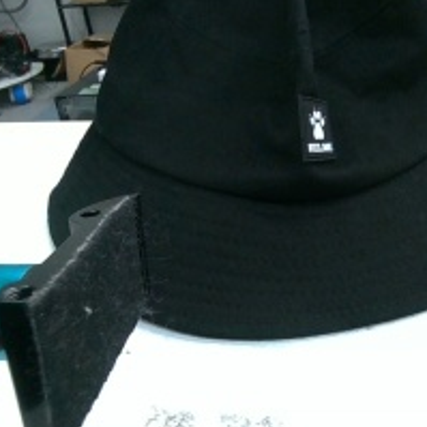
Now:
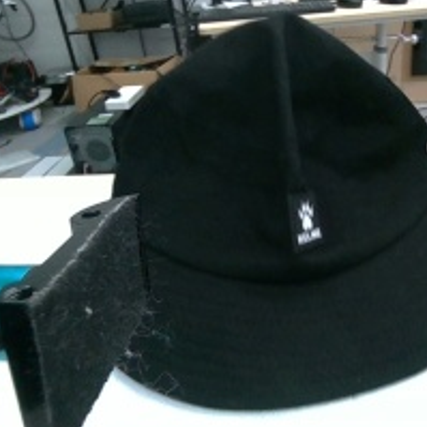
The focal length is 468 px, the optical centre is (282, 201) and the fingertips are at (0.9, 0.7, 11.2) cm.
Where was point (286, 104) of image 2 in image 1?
out of view
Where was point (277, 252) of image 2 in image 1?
[283, 164]
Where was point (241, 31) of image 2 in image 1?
out of view
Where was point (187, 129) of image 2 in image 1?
[184, 34]
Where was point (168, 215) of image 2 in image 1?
[160, 129]
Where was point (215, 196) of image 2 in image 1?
[214, 107]
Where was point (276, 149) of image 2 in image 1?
[285, 52]
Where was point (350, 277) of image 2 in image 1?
[365, 200]
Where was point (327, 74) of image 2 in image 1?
out of view
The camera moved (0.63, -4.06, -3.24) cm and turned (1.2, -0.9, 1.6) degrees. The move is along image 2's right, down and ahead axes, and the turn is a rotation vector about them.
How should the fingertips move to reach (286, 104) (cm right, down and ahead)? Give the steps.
Same point in image 1: out of view, so can't triangulate
Estimated depth: about 25.7 cm
Right of the camera = (x - centre x) * depth / focal length = (286 - 282) * 25.7 / 468 = 0.2 cm
Down from the camera = (y - centre y) * depth / focal length = (104 - 201) * 25.7 / 468 = -5.3 cm
From the fingertips = (right, down, depth) - fingertips = (0.2, -5.3, 25.7) - (0.9, 0.7, 11.2) = (-0.7, -6.0, 14.5) cm
If I closed now, would that point be between the fingertips? no
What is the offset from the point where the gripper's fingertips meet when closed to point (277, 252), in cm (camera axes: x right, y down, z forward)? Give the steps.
Same point in image 1: (283, 164)
Lens distortion: small
With the camera's turn undone = (283, 164) rotated by (-1.2, 0.9, -1.6) degrees = (289, 174)
Shift in y = 174 - 252 = -78 px
Pixels from centre = 174 - 201 = -27 px
Depth = (focal length * move down - pixels from centre * move ahead) / shift = (468 * (-4.06) - (-27) * (-3.24)) / (-78) = (-1900.08 - 87.48) / (-78) = -1987.56 / (-78) = 25.5 cm
Right of the camera = (x - centre x) * depth / focal length = (277 - 282) * 25.5 / 468 = -0.3 cm
Down from the camera = (y - centre y) * depth / focal length = (252 - 201) * 25.5 / 468 = 2.8 cm
From the fingertips = (right, down, depth) - fingertips = (-0.3, 2.8, 25.5) - (0.9, 0.7, 11.2) = (-1.2, 2.1, 14.3) cm
If I closed now, would that point be between the fingertips? no
